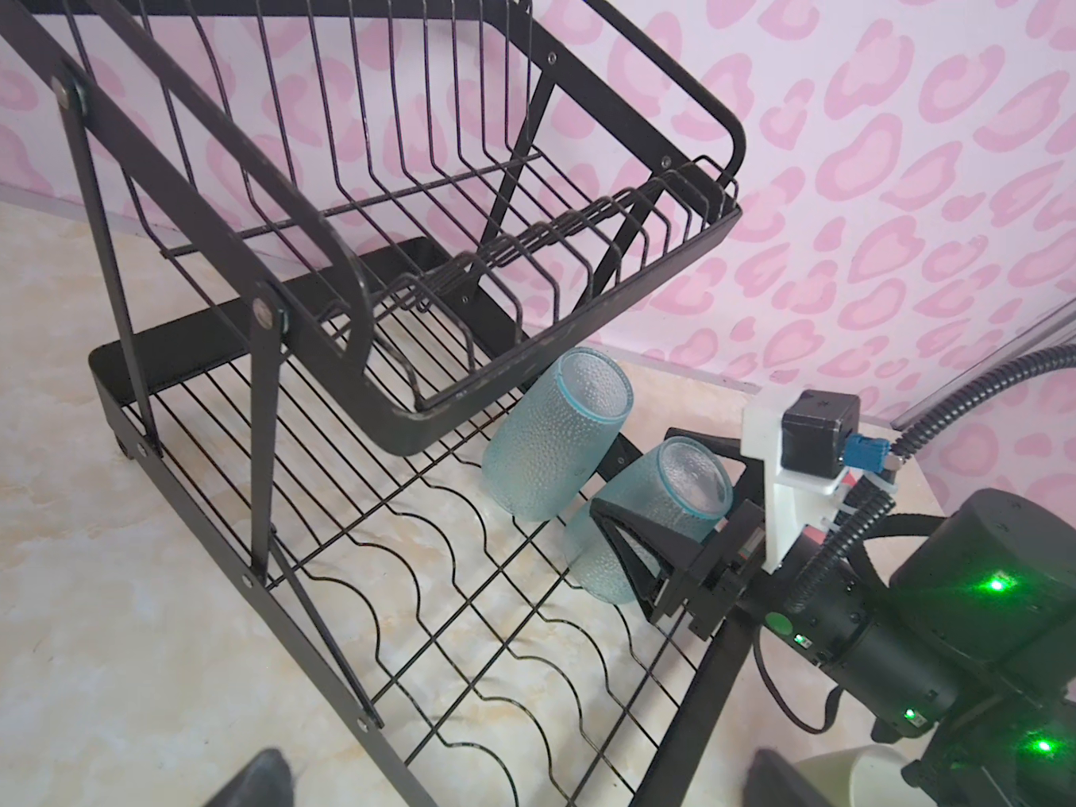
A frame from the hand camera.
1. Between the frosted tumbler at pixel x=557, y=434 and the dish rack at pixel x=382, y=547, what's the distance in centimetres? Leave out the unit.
13.9
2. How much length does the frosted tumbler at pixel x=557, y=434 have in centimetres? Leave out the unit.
12.9
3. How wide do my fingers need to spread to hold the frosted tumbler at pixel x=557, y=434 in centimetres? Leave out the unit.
6.7
